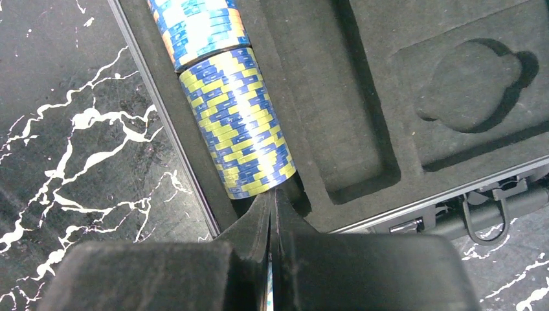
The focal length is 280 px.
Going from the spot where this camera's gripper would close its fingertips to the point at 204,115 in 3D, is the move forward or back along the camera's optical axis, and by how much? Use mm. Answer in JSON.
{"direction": "back", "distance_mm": 19}

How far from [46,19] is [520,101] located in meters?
0.29

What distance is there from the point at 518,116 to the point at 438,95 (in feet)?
0.15

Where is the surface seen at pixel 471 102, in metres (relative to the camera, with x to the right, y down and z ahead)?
(0.117, -0.033, 0.165)

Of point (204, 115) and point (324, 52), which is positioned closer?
point (204, 115)

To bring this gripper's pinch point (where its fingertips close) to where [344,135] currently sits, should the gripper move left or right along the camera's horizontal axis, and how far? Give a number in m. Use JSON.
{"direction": "right", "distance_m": 0.044}

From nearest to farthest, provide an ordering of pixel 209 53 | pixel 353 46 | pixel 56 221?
pixel 209 53
pixel 353 46
pixel 56 221

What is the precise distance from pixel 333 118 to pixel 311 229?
0.300 feet

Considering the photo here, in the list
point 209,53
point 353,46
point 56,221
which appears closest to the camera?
point 209,53

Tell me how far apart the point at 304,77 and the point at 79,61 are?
0.15 m

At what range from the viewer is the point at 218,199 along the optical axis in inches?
6.02

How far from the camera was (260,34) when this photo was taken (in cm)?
13.6

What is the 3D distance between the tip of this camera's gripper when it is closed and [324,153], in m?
0.04

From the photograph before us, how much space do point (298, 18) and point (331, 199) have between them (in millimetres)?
102

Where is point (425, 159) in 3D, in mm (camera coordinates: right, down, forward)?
(87, 0, 160)

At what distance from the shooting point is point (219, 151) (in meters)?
0.13

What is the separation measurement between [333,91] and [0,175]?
0.792 feet

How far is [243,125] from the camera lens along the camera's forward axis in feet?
0.42

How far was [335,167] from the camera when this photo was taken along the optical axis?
17.2 centimetres

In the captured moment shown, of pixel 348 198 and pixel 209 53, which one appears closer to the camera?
pixel 209 53

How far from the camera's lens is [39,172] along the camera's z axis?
0.20 meters

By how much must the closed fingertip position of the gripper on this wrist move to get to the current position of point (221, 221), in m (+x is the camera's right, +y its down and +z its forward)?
(-0.028, 0.016, 0.006)

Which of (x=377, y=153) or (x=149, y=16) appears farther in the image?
(x=377, y=153)

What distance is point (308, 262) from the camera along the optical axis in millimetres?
33

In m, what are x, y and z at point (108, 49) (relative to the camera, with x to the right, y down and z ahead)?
(-0.111, -0.073, 0.186)

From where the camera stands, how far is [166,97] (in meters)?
0.14

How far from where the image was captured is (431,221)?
160mm
